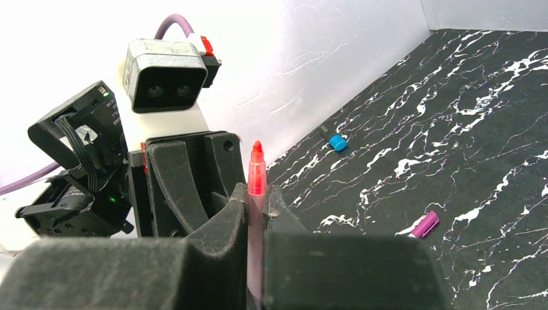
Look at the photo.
[request] Measuring in pixels up from the bottom edge of the photo, is the pink pen seen at column 257, row 165 at a lesser height than the magenta cap seen at column 430, row 221?
[reply] no
[request] Suppose the magenta cap seen at column 430, row 221 stays put and the pink pen seen at column 257, row 165 gets nudged toward it. Seen from the camera, does the pink pen seen at column 257, row 165 slide right or left?
[reply] right
[request] Suppose the pink pen seen at column 257, row 165 leans over sideways onto the magenta cap seen at column 430, row 221. Which side of the pink pen seen at column 257, row 165 should be propped, right or left, camera's view?
[reply] right
[request] If detections are sorted by top-left-origin y in descending order, which comes first, the magenta cap seen at column 430, row 221 or the pink pen seen at column 257, row 165?
[reply] the magenta cap
[request] If two balls were rolled at equal speed straight from the camera, one to the pink pen seen at column 257, row 165 and one to the magenta cap seen at column 430, row 221, which object would be hit first, the pink pen seen at column 257, row 165 or the magenta cap seen at column 430, row 221?
[reply] the pink pen
